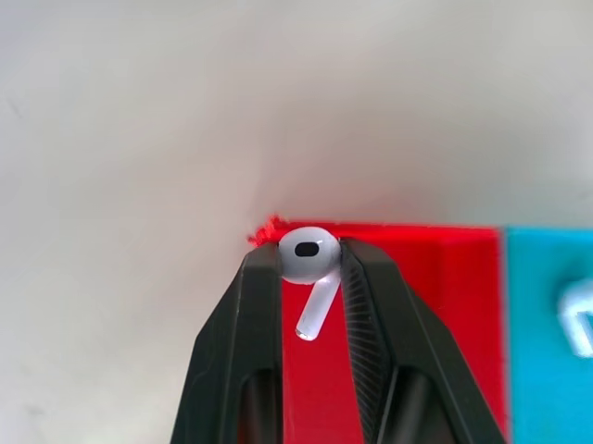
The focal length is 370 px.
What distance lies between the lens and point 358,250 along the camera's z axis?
8.5 centimetres

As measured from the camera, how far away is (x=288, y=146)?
0.467ft

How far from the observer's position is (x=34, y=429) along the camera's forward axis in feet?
0.411

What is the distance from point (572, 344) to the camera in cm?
12.3

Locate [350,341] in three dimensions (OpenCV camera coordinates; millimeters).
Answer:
(13, 27, 82)

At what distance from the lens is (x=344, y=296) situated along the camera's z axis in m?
0.090

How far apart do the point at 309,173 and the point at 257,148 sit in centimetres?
2.2

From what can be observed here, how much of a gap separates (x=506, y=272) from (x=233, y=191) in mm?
100

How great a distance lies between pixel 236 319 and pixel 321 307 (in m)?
0.049

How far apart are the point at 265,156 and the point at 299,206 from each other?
23 millimetres

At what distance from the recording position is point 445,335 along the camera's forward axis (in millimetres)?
62

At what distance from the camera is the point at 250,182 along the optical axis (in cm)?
13.9

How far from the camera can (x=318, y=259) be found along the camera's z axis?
0.096 metres

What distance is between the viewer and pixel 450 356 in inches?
2.38

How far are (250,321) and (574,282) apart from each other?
0.396 feet

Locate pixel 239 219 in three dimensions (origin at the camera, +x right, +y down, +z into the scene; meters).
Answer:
(-0.019, -0.001, 0.136)

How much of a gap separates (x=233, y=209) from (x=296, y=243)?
0.157 ft

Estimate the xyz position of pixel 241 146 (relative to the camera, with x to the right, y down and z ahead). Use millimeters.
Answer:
(-19, -29, 141)
